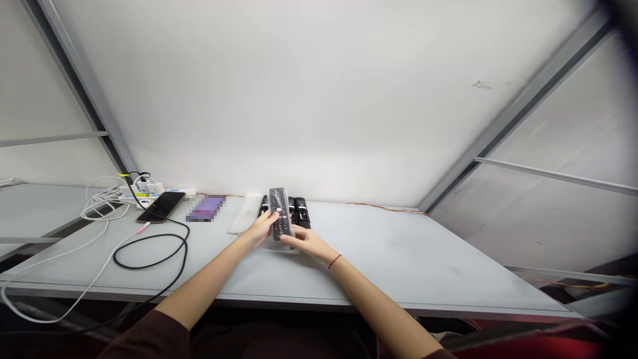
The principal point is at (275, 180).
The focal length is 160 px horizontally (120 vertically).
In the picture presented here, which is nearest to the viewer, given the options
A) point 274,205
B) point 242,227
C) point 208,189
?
point 274,205

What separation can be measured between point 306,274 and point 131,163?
0.698m

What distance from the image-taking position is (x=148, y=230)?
43.6 cm

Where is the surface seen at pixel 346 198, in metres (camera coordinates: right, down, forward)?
(0.289, 0.099, 0.646)

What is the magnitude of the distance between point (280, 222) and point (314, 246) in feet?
0.326

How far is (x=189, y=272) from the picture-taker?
321mm

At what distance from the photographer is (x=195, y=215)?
0.496 metres

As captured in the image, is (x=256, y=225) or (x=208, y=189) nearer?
(x=256, y=225)

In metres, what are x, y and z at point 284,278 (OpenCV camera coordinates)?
(0.021, 0.291, 0.355)

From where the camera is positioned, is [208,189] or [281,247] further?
[208,189]

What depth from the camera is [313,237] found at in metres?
0.353

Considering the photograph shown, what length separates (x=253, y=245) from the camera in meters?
0.333

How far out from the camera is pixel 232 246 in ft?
1.047

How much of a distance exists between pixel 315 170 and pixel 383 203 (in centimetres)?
34.0

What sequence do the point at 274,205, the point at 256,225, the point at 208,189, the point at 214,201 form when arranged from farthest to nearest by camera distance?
the point at 208,189
the point at 214,201
the point at 274,205
the point at 256,225

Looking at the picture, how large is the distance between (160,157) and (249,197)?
0.370 meters

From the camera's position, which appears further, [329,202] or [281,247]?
[329,202]

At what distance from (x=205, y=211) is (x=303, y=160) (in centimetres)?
41.4

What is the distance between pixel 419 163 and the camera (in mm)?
588

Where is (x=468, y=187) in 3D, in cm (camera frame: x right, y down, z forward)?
(72.0, 3.5, 59.0)

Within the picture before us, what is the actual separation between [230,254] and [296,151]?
46.4cm

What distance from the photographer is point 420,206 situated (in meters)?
0.640

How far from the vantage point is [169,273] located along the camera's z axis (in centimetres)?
31.9
